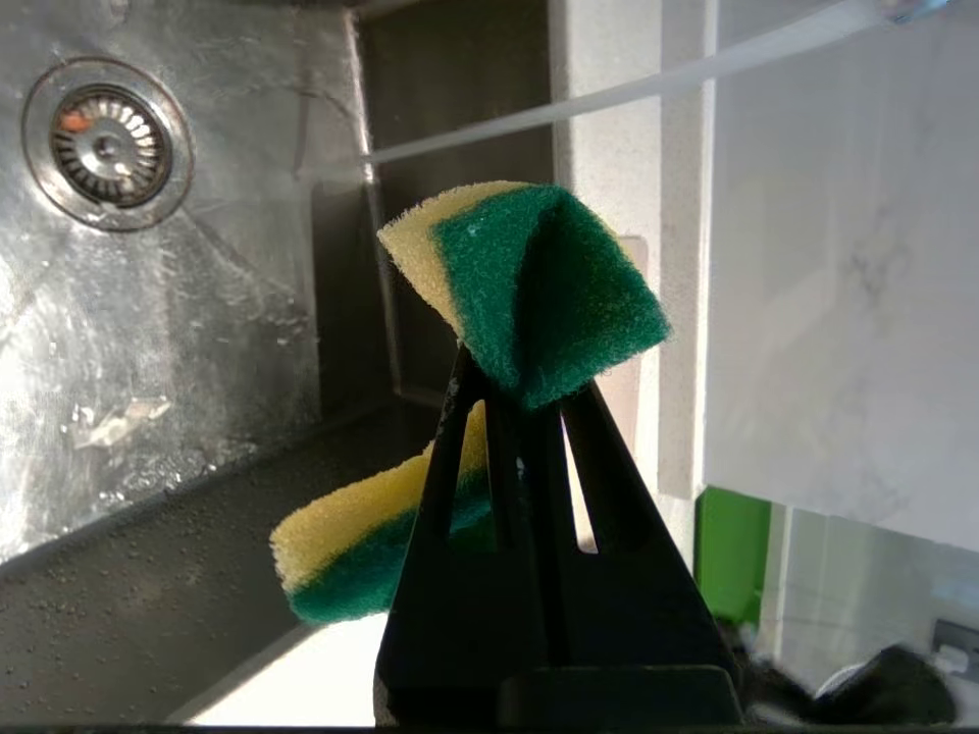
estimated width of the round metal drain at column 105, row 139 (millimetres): 112
